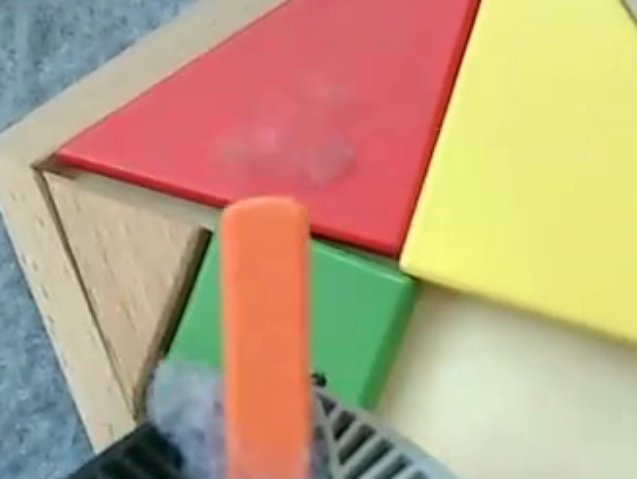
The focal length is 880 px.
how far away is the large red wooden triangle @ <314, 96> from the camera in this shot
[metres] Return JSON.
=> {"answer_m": 0.148}
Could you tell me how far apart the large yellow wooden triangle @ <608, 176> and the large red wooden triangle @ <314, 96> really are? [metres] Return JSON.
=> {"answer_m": 0.049}
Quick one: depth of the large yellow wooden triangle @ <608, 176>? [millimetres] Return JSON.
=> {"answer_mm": 132}
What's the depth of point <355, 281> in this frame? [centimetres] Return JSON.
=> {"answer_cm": 14.0}
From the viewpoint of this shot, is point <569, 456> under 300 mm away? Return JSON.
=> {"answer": true}
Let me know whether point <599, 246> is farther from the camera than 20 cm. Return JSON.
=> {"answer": false}
